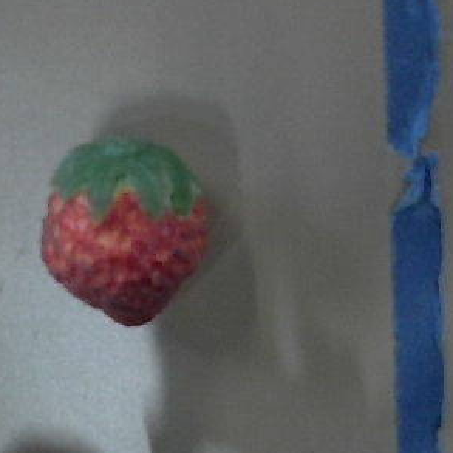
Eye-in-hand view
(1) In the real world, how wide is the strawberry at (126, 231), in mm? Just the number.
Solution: 30
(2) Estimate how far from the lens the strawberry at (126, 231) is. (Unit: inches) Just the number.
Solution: 4.8
